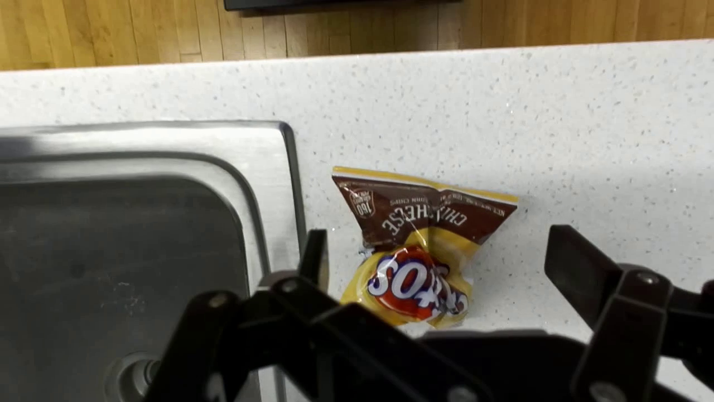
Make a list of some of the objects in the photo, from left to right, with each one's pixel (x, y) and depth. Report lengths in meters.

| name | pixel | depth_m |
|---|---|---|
| stainless steel sink | [107, 233] | 0.450 |
| brown yellow chip bag | [422, 234] | 0.255 |

